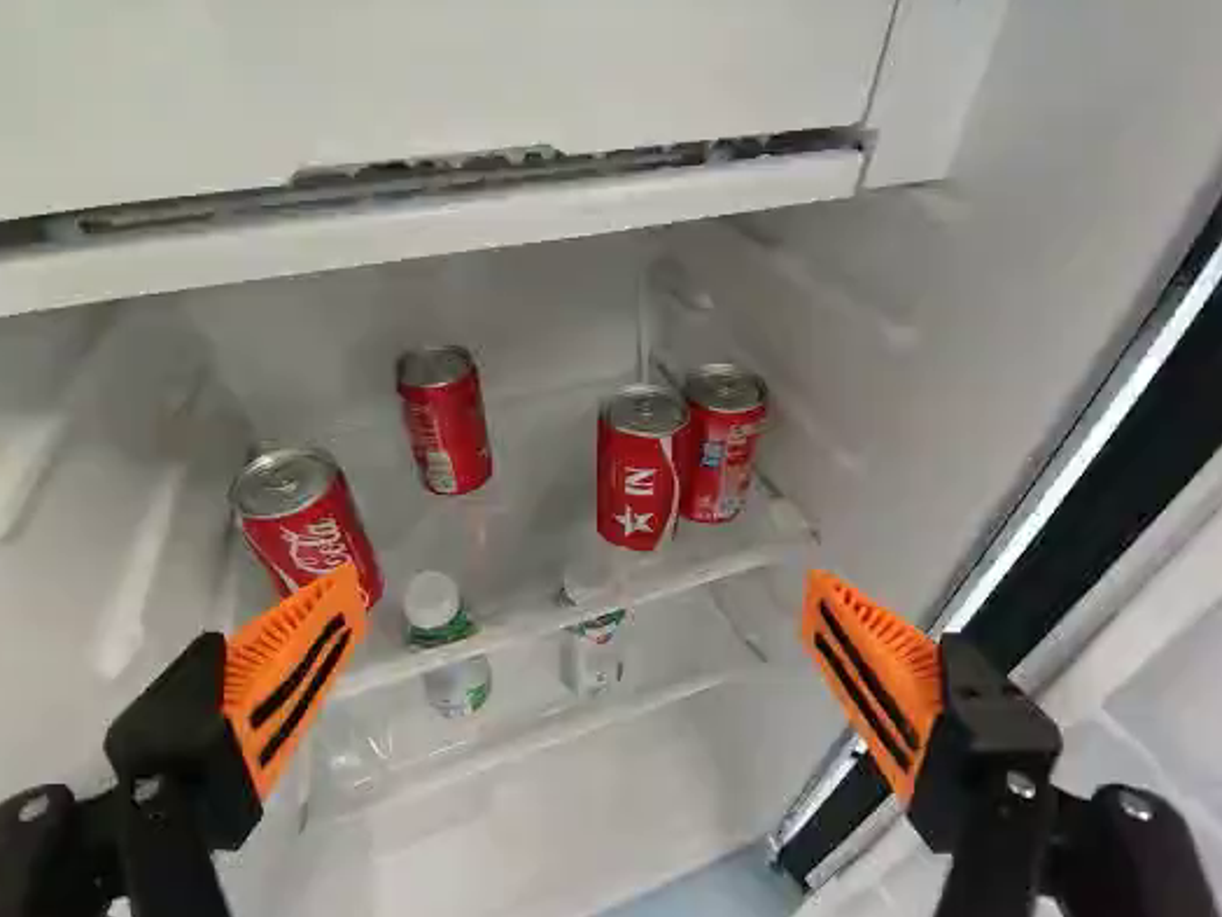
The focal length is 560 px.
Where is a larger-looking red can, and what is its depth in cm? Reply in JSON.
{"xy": [640, 425], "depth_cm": 32.7}
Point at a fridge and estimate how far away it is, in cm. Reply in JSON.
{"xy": [173, 152], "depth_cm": 14.5}
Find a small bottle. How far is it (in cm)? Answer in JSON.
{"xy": [458, 689], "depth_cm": 45.4}
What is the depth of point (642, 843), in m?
0.577
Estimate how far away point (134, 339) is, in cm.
32.0
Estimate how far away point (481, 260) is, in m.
0.470
